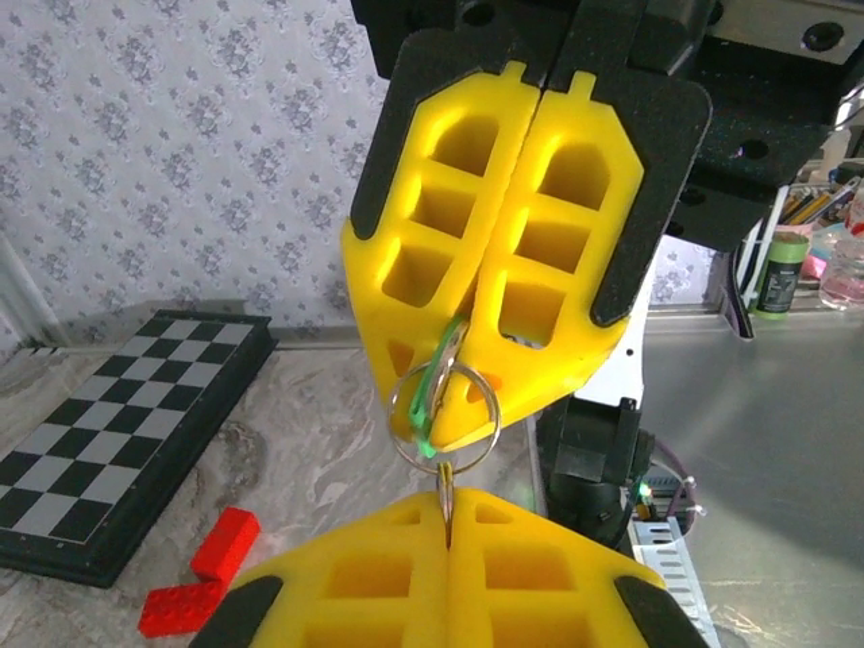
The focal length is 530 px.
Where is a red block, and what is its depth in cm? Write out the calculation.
Position in the image: (218, 560)
Edges: (209, 535), (243, 557)
Size in pixels = √((243 - 209)² + (557 - 535)²) = 40 px
Actual size ≈ 3.6 cm
Distance = focal length × actual size / size in pixels = 530 × 3.6 / 40 = 47.7 cm
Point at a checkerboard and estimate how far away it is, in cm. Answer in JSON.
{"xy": [88, 482], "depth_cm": 51.4}
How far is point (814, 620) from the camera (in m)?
0.41
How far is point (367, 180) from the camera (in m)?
0.09
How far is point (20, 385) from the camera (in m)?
0.70
